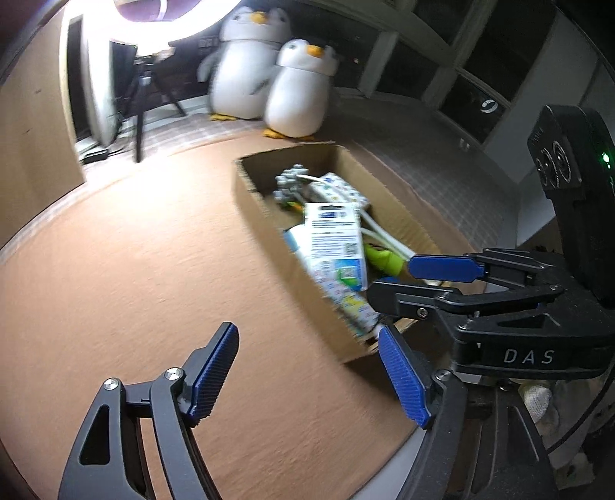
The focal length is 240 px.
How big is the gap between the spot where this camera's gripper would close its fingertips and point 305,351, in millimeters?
111

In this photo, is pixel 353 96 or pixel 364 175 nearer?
pixel 364 175

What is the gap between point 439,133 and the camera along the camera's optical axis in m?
0.809

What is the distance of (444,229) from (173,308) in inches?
17.94

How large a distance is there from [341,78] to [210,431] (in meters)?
0.996

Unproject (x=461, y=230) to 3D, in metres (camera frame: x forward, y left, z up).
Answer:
(0.428, -0.327, 0.070)

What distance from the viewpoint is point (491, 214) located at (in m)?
0.542

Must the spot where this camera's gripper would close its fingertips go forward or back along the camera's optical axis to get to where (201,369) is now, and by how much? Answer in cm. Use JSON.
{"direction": "back", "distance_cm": 5.7}

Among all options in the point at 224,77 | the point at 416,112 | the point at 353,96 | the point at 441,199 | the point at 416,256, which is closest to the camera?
the point at 416,256

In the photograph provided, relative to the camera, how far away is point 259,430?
0.175 meters

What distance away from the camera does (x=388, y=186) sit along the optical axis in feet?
1.363

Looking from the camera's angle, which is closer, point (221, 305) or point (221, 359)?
point (221, 359)

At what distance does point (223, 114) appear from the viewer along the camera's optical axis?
0.416 meters

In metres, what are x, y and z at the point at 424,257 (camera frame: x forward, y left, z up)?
(0.163, -0.087, 0.004)

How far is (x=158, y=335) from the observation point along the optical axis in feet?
0.638

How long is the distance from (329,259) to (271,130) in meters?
0.328

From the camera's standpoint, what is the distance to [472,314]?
0.084 m

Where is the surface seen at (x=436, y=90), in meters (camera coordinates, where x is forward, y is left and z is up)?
(1.006, -0.785, 1.053)

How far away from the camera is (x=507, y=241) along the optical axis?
1.636 ft

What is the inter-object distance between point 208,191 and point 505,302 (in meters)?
0.342

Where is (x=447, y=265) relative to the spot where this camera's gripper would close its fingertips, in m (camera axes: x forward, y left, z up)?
(0.020, -0.100, 0.033)

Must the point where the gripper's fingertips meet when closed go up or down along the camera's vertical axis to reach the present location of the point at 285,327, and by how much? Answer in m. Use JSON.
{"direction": "down", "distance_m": 0.031}

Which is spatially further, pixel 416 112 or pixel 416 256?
pixel 416 112

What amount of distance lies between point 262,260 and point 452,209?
446mm

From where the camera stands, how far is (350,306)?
0.210 m

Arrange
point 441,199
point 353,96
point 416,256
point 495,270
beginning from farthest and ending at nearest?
point 353,96
point 441,199
point 416,256
point 495,270

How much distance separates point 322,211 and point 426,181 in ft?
1.264
